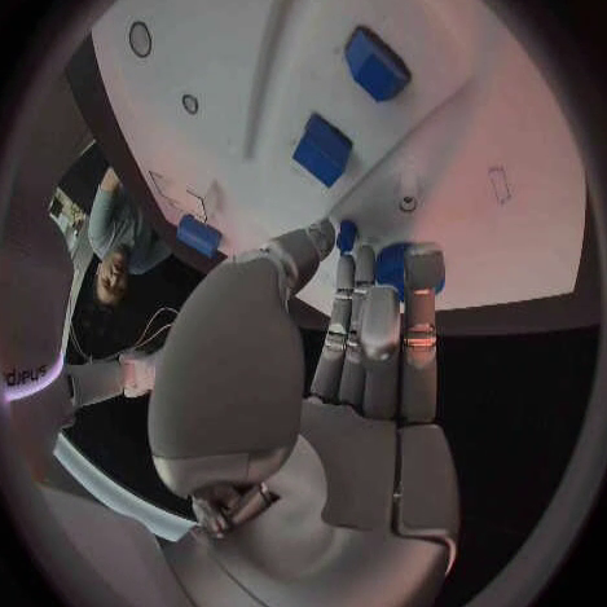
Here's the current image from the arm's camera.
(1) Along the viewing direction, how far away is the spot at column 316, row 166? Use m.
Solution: ~0.069m
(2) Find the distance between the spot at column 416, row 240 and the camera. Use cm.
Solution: ~11.8cm
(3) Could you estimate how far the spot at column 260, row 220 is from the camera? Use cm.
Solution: ~17.2cm
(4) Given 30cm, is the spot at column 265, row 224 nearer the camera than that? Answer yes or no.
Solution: yes
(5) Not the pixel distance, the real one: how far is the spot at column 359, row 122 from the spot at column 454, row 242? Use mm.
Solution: ~100mm
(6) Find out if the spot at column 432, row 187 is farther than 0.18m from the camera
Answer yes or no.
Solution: no
